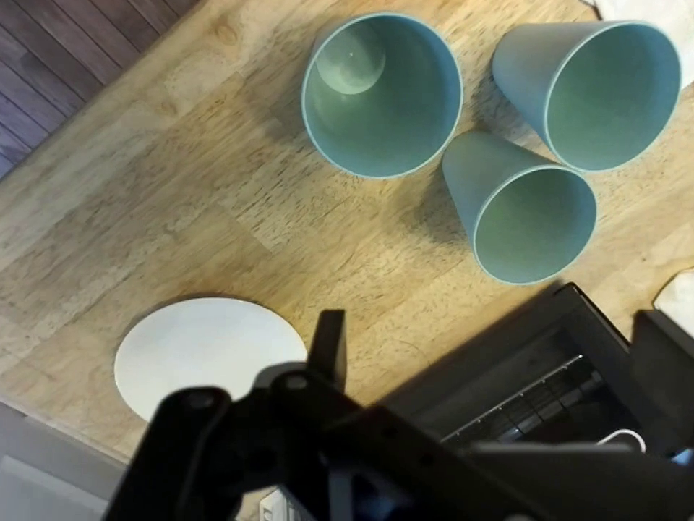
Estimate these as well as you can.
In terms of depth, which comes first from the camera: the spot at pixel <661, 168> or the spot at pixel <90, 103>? the spot at pixel <90, 103>
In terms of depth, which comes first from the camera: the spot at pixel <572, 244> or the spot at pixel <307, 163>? the spot at pixel <572, 244>
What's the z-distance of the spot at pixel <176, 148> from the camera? 41.7cm
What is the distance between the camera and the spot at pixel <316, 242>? 47.4cm
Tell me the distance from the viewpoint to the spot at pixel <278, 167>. 43.4cm
